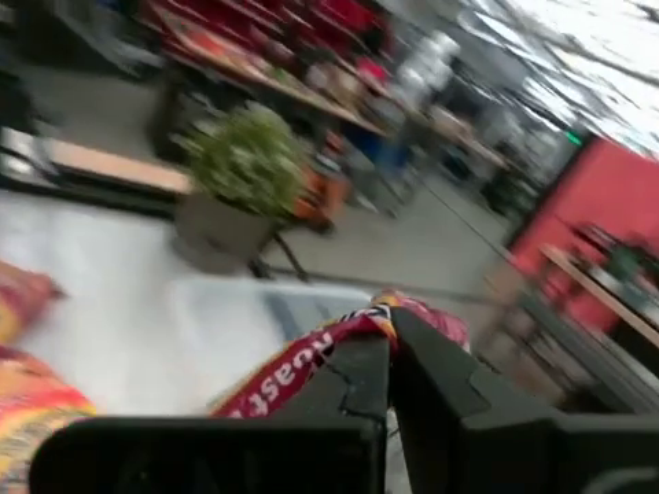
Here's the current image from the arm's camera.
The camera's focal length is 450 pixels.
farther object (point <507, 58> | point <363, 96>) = point <507, 58>
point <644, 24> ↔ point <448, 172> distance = 2.42 m
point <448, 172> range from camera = 5.64 m
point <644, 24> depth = 3.94 m
